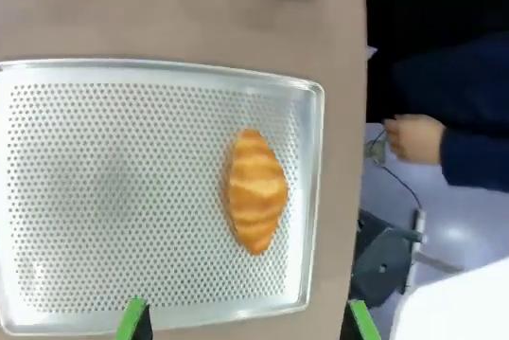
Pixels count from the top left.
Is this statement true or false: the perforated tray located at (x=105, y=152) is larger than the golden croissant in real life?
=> true
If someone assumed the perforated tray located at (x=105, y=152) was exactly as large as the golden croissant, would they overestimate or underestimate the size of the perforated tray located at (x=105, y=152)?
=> underestimate
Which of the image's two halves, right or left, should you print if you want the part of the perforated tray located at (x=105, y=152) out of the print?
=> right
